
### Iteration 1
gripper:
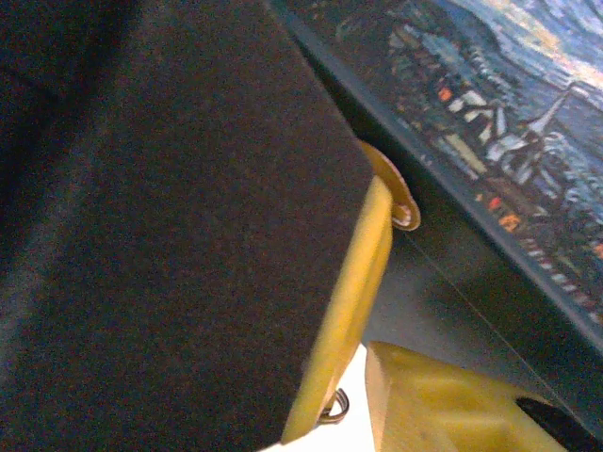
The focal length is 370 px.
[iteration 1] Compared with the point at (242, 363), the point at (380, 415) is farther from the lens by 4 cm.
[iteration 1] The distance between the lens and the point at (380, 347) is 8 cm.

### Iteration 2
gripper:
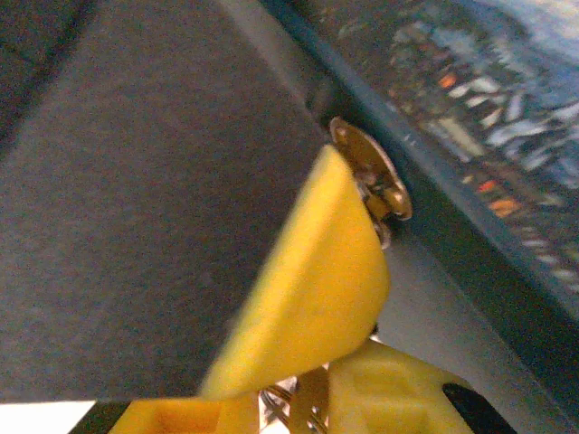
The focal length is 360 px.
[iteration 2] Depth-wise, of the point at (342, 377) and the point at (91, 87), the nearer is the point at (91, 87).

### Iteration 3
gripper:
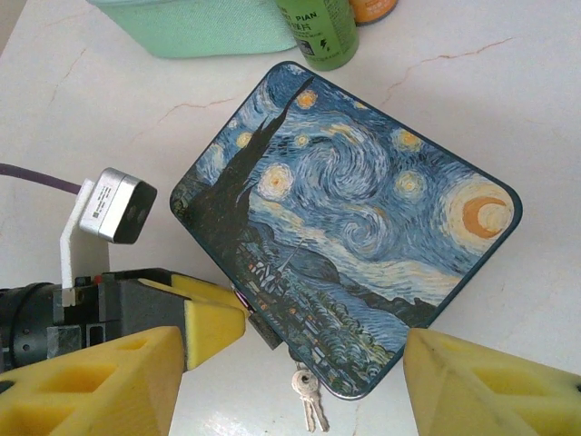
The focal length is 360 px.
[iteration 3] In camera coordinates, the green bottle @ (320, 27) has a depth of 26 cm.

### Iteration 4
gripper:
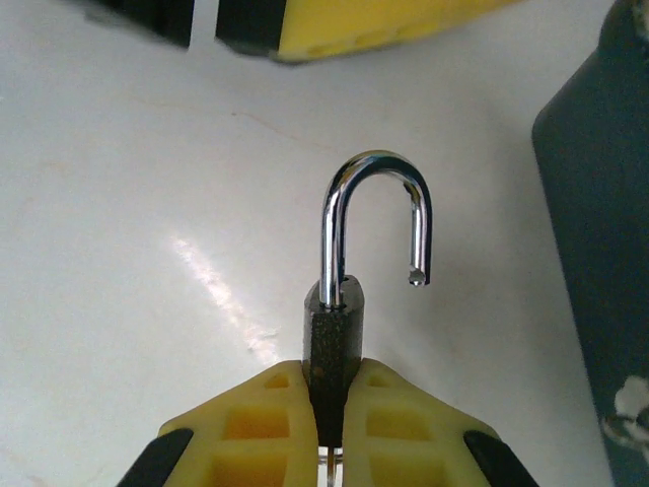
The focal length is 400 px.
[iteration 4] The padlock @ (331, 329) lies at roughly 8 cm from the camera.

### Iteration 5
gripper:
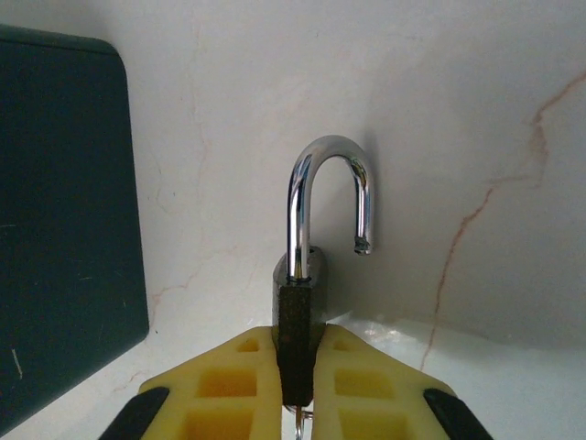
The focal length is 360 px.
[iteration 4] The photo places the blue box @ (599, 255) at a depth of 9 cm.
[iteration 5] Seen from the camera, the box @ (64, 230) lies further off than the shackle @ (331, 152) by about 3 cm.
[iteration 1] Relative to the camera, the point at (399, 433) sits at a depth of 6 cm.
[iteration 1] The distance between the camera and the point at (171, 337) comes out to 3 cm.
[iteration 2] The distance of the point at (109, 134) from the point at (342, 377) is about 5 cm.
